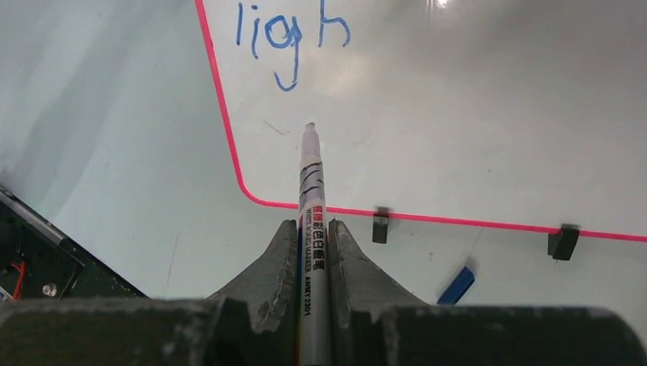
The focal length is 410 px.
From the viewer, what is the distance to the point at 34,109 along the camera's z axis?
1.586 ft

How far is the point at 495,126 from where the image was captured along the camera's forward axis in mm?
295

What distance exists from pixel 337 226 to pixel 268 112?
213 mm

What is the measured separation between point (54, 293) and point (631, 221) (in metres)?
0.55

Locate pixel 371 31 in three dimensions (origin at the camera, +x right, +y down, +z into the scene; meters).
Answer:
(0.032, -0.100, 0.270)

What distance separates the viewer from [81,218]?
450mm

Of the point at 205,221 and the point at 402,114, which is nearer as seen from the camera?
the point at 402,114

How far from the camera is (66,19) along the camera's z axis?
0.50 metres

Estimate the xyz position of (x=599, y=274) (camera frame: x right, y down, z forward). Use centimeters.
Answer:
(23.4, 7.7, 34.7)

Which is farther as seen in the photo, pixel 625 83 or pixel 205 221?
pixel 205 221

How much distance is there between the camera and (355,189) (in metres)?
0.36

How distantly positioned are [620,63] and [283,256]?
10.19 inches

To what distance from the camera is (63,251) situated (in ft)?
1.45

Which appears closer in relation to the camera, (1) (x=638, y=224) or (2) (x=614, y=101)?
(2) (x=614, y=101)

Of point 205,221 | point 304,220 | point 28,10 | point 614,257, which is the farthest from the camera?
point 28,10

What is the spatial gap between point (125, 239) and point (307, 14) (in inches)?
12.30

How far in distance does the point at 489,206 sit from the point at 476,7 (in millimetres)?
163

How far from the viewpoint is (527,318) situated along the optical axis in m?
0.03

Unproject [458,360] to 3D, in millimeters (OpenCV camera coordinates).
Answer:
(10, 13, 31)

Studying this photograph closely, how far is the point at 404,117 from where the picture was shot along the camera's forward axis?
1.001ft

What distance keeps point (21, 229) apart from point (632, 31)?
1.895 ft

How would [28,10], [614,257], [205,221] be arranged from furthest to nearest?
[28,10]
[205,221]
[614,257]

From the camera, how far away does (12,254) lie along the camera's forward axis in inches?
17.01
